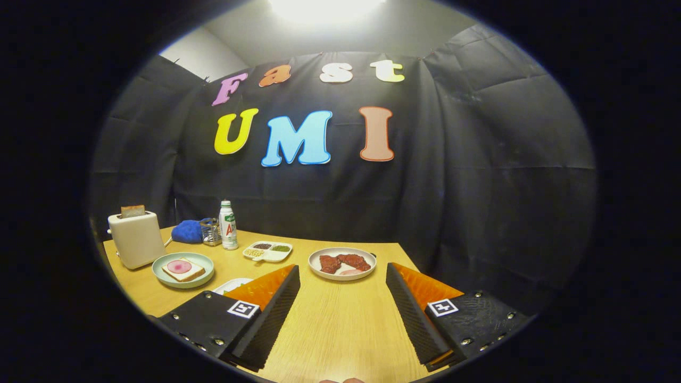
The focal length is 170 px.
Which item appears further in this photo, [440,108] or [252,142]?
[252,142]

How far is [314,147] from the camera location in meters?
0.651

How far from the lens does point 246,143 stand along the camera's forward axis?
68.6 centimetres

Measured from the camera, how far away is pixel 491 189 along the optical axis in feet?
1.628

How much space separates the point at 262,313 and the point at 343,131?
678mm

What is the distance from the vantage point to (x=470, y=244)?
0.518 meters

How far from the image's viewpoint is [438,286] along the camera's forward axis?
3.49 inches

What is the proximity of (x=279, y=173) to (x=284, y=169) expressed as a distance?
0.099 ft

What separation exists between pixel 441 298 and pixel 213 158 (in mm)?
1035

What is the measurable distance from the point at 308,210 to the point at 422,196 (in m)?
0.438

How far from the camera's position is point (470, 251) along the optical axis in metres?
0.514

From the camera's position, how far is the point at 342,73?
58.8 cm

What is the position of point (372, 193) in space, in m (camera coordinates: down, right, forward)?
(-0.020, 0.100, 0.647)

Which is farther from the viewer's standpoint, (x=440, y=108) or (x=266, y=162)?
(x=266, y=162)

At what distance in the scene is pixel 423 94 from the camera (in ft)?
1.634

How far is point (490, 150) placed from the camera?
1.445ft

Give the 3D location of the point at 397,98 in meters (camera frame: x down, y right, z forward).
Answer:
(-0.456, 0.205, 0.563)

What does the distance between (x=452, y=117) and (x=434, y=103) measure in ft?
0.283

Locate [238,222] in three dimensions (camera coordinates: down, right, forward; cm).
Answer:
(12.4, -49.7, 68.6)

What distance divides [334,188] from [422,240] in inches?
16.18

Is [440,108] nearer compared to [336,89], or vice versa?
[440,108]
